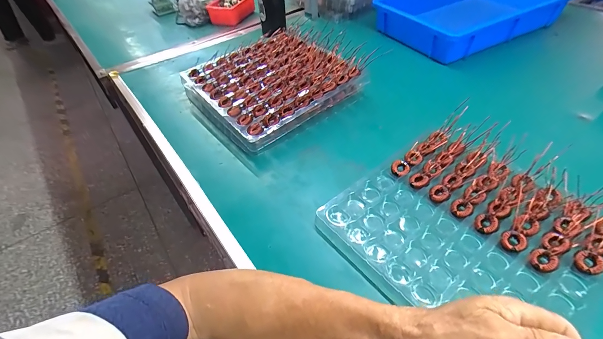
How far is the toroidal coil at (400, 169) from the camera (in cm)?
45.8
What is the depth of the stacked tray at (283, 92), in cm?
61.8
